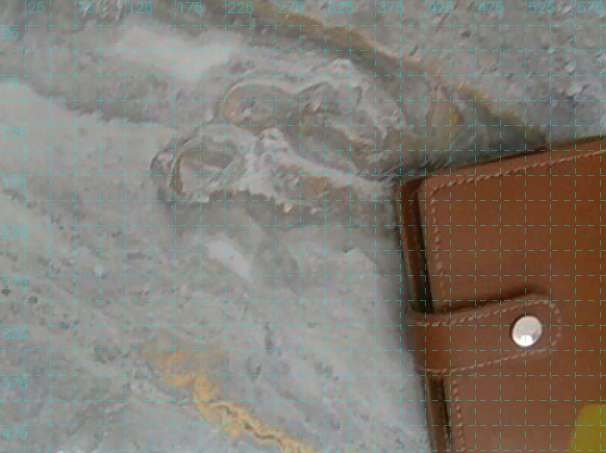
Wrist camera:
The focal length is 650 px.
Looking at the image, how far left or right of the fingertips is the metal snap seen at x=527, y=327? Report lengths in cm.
right by 9 cm
